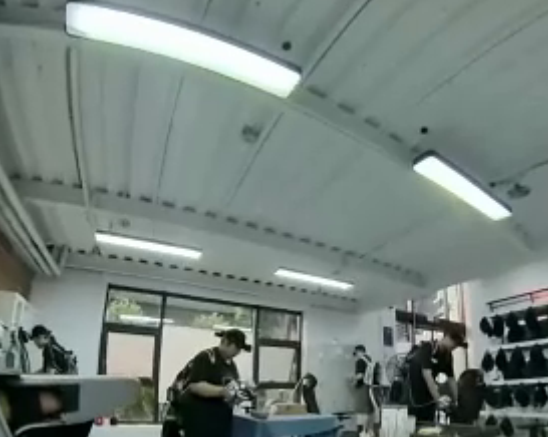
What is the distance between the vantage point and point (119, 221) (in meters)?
3.827

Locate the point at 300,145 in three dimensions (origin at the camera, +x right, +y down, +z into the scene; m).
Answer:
(0.201, -0.608, 2.646)

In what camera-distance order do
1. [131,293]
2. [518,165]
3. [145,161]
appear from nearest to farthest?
[518,165] → [145,161] → [131,293]

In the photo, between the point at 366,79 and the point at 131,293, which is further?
the point at 131,293

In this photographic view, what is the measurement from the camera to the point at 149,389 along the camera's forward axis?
14.293 feet

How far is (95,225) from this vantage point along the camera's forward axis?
3865 millimetres

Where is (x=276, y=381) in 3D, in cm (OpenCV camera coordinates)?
(-7.6, 289.9, 500.2)

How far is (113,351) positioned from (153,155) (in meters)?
3.374

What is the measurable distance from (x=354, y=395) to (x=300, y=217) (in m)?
3.511

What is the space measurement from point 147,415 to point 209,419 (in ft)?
9.648

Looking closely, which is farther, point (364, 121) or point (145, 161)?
point (145, 161)

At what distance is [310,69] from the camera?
6.673ft

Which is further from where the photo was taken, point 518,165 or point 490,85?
point 518,165

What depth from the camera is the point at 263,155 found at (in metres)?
2.798

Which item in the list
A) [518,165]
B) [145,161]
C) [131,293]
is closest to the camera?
[518,165]

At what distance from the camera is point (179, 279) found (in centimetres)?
509.4

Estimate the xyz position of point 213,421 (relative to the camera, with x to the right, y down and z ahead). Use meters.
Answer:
(-0.573, 1.561, 2.103)

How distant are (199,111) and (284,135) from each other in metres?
0.655

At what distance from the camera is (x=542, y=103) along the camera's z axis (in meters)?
1.752

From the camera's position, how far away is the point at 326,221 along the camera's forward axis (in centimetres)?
362.5

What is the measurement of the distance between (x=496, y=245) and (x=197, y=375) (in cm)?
404.9

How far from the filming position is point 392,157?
2.284 metres

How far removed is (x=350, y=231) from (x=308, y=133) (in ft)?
5.279
